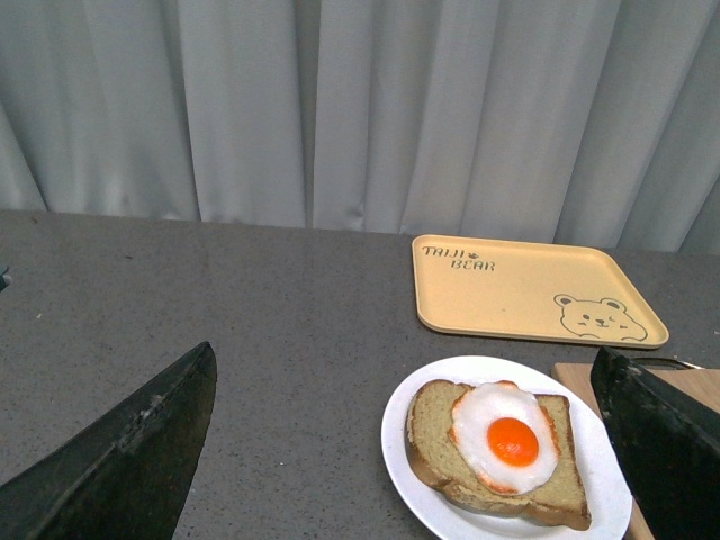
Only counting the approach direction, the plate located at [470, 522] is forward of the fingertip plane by 0.122 m.
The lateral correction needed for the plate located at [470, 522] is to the right.
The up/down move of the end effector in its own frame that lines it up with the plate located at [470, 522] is 0.266 m down.
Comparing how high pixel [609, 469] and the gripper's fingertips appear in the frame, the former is lower.
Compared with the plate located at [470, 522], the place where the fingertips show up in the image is higher.
